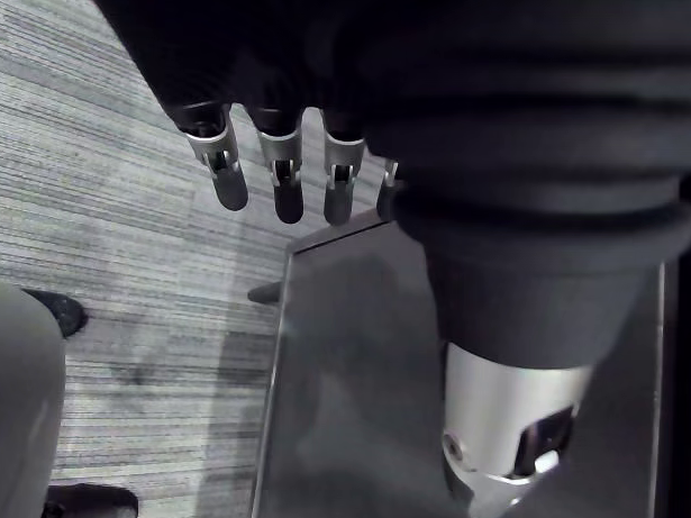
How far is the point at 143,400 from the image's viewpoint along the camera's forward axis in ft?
1.92

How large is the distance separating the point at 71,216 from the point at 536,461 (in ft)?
2.28

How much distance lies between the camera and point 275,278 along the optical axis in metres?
0.72

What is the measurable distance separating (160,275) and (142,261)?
37 millimetres

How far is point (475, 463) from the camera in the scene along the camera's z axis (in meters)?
0.09

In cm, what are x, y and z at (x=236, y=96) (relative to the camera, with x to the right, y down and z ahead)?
(-2.6, -3.9, 8.3)

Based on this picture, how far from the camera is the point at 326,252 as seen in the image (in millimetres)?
333

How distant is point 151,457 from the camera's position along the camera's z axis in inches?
22.98

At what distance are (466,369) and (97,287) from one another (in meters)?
0.66

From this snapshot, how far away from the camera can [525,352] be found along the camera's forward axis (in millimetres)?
62

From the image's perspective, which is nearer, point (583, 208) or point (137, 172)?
point (583, 208)

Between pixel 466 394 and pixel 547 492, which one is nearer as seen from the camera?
pixel 466 394

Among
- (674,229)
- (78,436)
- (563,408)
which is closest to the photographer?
(674,229)

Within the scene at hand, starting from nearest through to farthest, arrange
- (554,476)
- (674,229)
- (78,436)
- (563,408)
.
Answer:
(674,229), (563,408), (554,476), (78,436)

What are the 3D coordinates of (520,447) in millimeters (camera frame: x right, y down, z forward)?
(40, 43, 75)

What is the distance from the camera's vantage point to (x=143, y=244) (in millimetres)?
609

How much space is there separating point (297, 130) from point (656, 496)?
179mm

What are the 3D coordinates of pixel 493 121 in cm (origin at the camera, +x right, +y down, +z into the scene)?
(2.0, -1.8, 4.6)

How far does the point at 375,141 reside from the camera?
0.07 meters

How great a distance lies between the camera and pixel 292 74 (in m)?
0.07

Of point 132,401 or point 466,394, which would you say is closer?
point 466,394

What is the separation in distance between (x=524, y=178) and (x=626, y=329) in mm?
98

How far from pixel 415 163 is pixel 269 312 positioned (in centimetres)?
68.9
